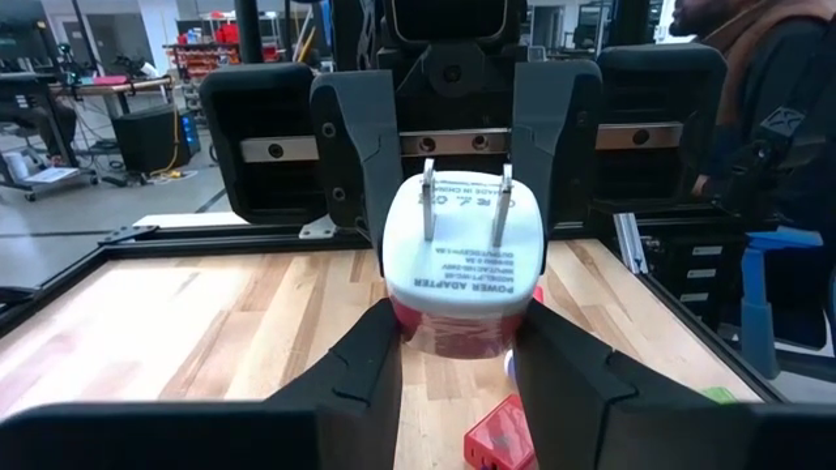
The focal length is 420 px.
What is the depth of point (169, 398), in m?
0.380
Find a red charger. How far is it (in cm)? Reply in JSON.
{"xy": [498, 439], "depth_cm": 28.7}
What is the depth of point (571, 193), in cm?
15.4
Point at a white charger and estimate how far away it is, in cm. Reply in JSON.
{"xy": [463, 233], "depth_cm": 8.0}
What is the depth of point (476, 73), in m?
0.161
